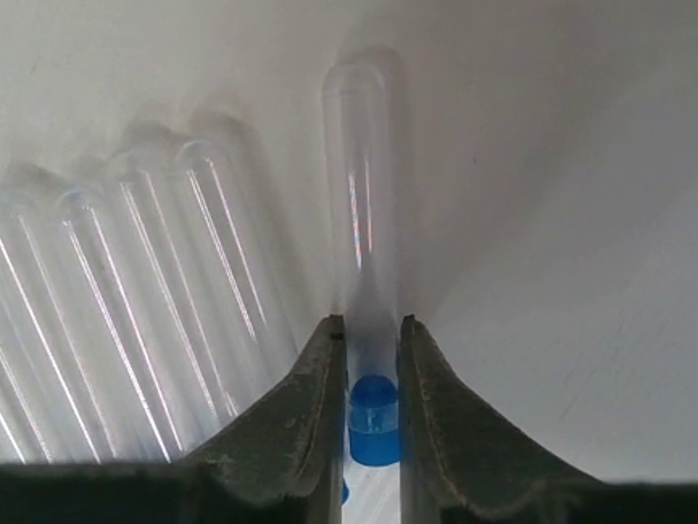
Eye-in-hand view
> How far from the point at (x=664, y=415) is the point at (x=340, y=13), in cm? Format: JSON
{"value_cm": 12.0}
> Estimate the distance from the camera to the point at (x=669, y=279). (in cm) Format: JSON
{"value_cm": 15.5}
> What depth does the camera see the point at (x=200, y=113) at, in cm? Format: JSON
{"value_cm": 13.6}
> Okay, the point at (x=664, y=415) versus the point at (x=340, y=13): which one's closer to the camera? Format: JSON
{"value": "point at (x=340, y=13)"}
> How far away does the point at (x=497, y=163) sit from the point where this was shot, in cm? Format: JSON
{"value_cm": 14.4}
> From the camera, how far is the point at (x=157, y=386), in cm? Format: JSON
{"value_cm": 15.1}
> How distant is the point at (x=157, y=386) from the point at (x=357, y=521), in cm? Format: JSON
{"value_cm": 5.7}
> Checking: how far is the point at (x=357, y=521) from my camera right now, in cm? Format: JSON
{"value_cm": 16.5}
